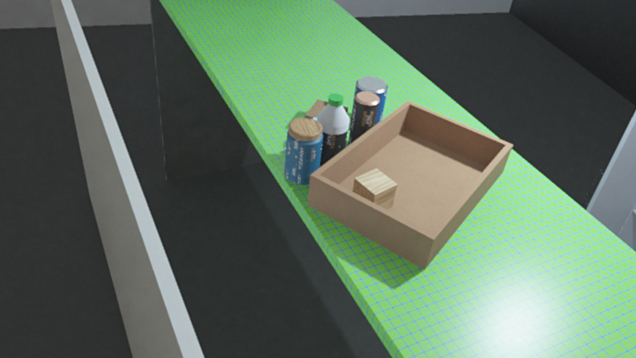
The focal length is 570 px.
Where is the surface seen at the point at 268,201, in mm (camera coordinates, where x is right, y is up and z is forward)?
(-211, -97, 2441)

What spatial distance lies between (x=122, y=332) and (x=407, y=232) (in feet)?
4.118

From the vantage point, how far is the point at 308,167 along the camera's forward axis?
1.127m

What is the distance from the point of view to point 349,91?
1.478 metres

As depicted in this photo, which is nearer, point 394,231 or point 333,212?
point 394,231

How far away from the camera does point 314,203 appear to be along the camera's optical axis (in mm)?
1098

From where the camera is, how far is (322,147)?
116.4cm

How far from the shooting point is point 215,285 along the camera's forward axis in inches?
81.12

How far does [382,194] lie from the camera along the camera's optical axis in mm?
1075

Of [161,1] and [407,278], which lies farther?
[161,1]

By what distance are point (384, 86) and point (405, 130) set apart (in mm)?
126

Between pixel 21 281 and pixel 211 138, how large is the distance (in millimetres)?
898

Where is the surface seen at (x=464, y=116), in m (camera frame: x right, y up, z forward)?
(0.371, 0.159, 1.434)

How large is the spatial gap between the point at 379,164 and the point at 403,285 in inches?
13.31

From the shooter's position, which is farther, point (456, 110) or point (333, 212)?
point (456, 110)

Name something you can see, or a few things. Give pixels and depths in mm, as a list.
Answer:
- can (363,115): 1195 mm
- bottle (333,127): 1128 mm
- cube (375,188): 1075 mm
- jar (302,149): 1098 mm

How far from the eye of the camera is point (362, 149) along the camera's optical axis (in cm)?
119.0

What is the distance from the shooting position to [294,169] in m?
1.133
